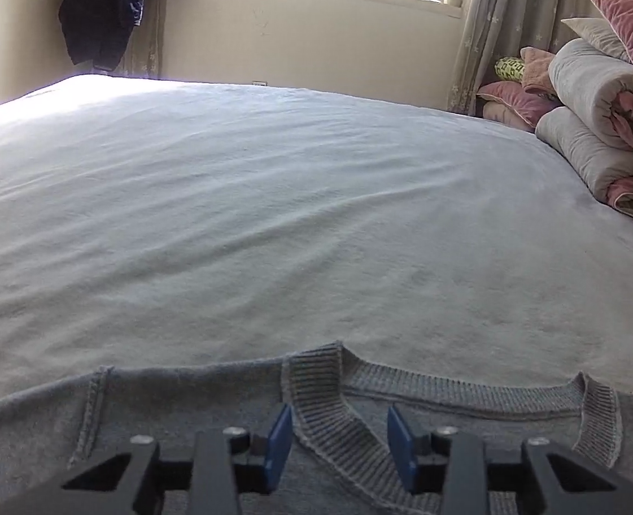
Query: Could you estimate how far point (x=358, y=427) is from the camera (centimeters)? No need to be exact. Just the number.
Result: 17
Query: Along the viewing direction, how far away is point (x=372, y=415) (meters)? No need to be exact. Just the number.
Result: 0.18
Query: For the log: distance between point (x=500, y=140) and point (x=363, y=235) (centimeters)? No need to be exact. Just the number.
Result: 70
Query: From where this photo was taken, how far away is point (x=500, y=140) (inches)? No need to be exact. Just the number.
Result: 35
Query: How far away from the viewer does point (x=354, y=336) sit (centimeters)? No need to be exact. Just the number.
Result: 24
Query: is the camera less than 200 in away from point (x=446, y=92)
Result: yes
